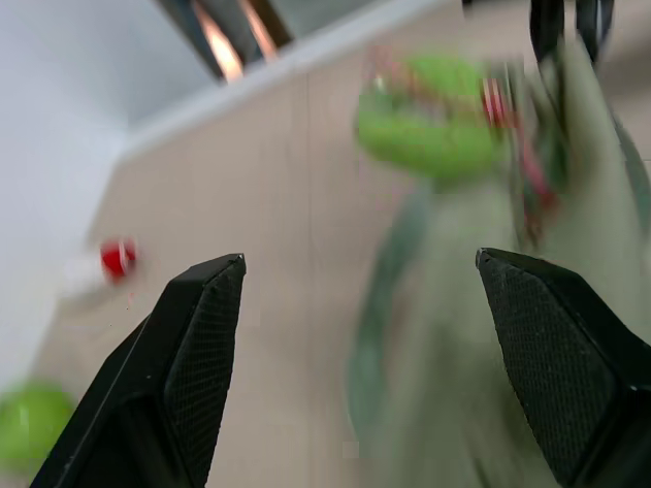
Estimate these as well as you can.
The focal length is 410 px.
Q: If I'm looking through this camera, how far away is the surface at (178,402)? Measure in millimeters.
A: 62 mm
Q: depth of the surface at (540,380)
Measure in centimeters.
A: 7 cm
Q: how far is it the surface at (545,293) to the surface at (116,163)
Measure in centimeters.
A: 80 cm
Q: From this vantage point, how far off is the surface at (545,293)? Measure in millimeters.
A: 72 mm
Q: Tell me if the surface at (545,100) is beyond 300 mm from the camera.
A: No
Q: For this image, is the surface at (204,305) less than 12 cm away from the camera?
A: Yes
